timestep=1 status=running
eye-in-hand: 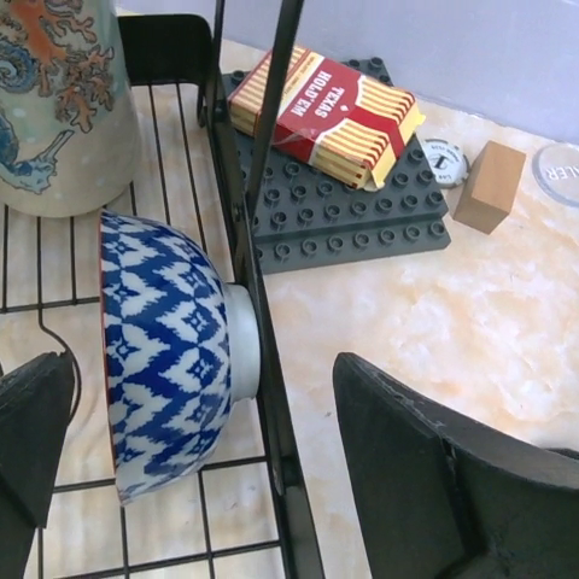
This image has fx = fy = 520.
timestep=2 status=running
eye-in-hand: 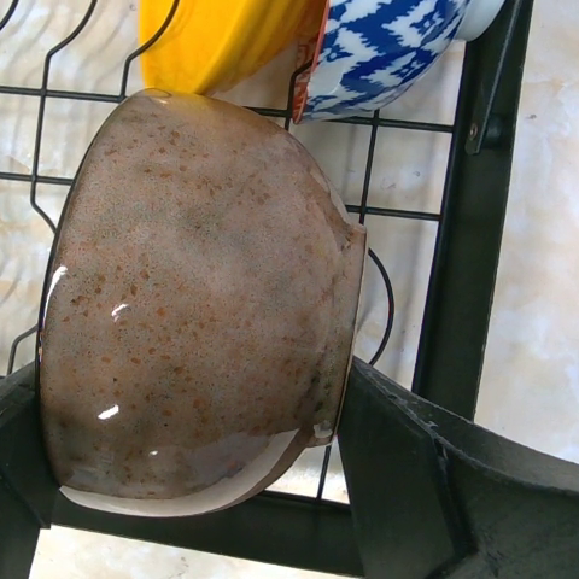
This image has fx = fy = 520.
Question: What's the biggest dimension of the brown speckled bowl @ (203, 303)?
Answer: My estimate is 96 millimeters.

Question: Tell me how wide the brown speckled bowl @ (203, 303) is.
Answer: 68 millimeters, roughly.

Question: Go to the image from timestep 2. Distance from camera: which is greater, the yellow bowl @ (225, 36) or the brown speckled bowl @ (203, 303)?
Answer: I'd go with the yellow bowl.

